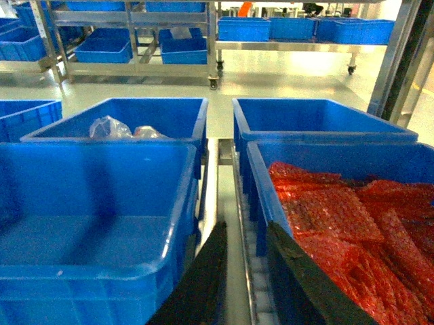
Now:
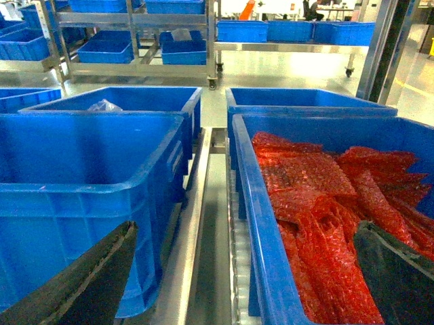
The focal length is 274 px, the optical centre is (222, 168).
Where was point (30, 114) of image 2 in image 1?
[33, 143]
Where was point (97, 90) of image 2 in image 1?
[100, 103]
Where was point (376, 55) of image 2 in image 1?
[391, 68]
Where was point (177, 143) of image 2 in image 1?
[192, 182]
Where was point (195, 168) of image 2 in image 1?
[205, 189]
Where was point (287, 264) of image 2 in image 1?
out of view
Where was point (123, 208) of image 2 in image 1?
[148, 288]
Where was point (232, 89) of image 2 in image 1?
[239, 101]
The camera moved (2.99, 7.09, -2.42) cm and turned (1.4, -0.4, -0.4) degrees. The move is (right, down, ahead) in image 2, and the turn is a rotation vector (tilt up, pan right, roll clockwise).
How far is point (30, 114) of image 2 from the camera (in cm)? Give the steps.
Match in image 1: (33, 143)
Lens distortion: small
Without the rotation = (33, 143) rotated by (-1.4, 0.4, 0.4) degrees = (36, 149)
Shift in y = 149 − 114 = 35 px
Pixels from centre = 149 − 168 = -19 px
Depth = (focal length × move down − pixels from centre × move ahead) / shift = (274 × 7.09 − (-19) × (-2.42)) / 35 = (1942.66 − 45.98) / 35 = 1896.68 / 35 = 54.2 cm
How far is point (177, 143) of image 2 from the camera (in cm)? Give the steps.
Match in image 1: (192, 182)
Lens distortion: small
Without the rotation = (192, 182) rotated by (-1.4, 0.4, 0.4) degrees = (194, 189)
Shift in y = 189 − 143 = 46 px
Pixels from centre = 189 − 168 = 21 px
Depth = (focal length × move down − pixels from centre × move ahead) / shift = (274 × 7.09 − 21 × (-2.42)) / 46 = (1942.66 − (-50.82)) / 46 = 1993.48 / 46 = 43.3 cm
